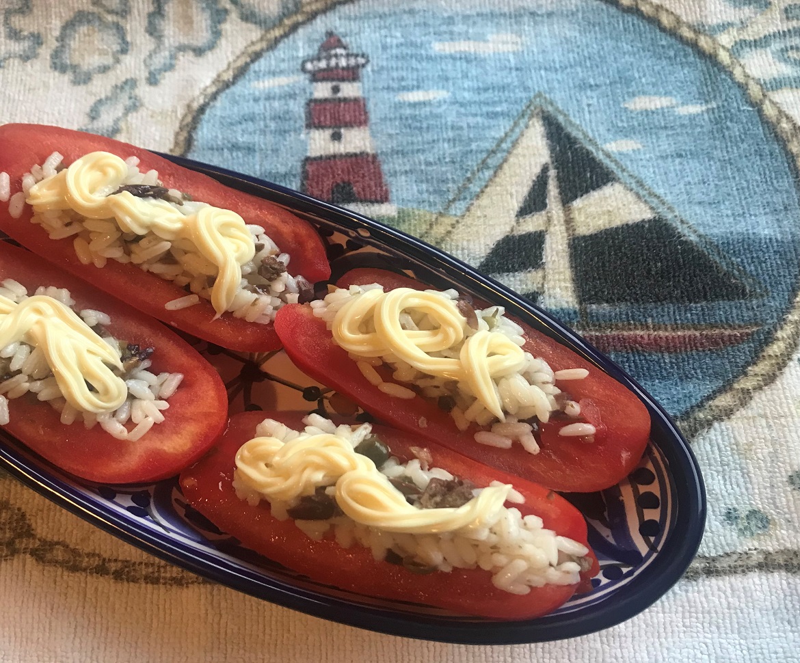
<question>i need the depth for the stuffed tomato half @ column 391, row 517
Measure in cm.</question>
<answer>18.9 cm.</answer>
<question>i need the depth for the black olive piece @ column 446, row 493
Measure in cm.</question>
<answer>19.7 cm.</answer>
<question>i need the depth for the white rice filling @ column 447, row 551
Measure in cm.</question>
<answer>19.3 cm.</answer>
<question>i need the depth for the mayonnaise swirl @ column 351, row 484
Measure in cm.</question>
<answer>19.3 cm.</answer>
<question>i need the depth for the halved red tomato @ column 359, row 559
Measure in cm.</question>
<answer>19.9 cm.</answer>
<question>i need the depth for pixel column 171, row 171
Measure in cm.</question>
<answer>23.2 cm.</answer>
